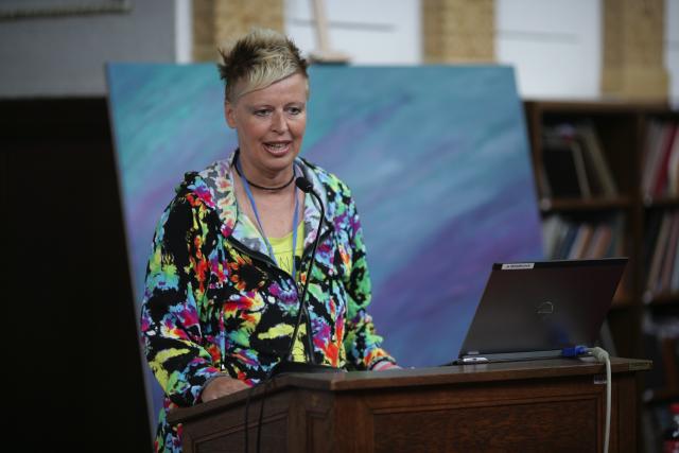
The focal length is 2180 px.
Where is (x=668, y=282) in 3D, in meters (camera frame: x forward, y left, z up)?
(12.00, -1.82, -0.31)

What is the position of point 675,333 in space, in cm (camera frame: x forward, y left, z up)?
(1200, -185, -59)

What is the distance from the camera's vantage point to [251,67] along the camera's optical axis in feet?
17.6

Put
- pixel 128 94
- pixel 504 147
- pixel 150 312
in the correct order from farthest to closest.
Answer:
pixel 504 147 → pixel 128 94 → pixel 150 312

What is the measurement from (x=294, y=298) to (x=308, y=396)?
3.52 feet

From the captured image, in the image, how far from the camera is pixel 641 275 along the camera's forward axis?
38.1 feet

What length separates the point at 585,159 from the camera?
38.0 ft

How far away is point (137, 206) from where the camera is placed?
8.35 metres

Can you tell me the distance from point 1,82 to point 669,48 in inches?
195

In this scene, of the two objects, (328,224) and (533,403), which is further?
(328,224)

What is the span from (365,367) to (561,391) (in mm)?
1039

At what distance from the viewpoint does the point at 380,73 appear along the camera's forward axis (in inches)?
382

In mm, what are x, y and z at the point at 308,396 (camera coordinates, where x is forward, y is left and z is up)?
(4164, 60, -325)

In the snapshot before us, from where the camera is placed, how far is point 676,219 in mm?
12047

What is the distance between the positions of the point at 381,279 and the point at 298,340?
4.17 meters

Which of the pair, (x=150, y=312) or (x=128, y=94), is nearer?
(x=150, y=312)

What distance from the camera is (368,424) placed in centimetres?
412

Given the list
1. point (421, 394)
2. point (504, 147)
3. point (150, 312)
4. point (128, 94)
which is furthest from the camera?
point (504, 147)

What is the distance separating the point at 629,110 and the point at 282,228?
642 cm

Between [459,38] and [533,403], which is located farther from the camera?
[459,38]

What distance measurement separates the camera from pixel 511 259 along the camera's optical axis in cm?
1002

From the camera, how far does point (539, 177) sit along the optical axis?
36.0 ft

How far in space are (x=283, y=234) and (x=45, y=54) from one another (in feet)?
16.8
